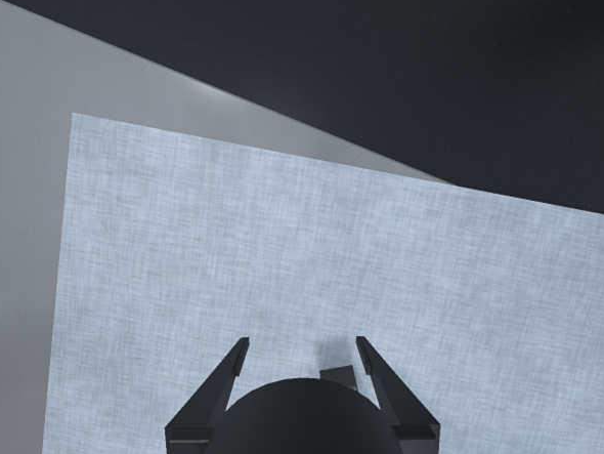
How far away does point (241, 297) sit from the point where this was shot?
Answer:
Maybe 27 cm.
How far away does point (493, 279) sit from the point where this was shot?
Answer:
Maybe 26 cm.
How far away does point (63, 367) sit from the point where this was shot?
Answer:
Maybe 28 cm.
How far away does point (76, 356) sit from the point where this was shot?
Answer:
Maybe 28 cm.
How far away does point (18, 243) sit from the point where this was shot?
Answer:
Maybe 27 cm.
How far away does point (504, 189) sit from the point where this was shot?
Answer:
Maybe 100 cm.
